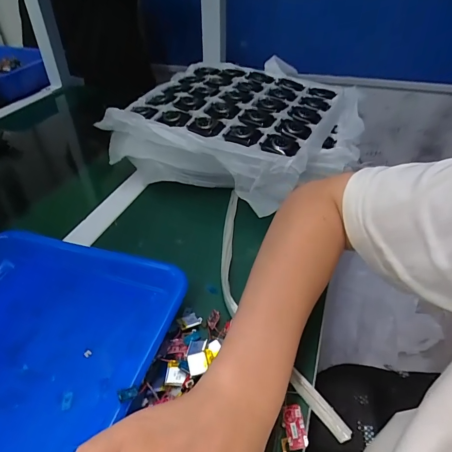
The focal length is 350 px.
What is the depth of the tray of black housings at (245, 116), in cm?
51.7
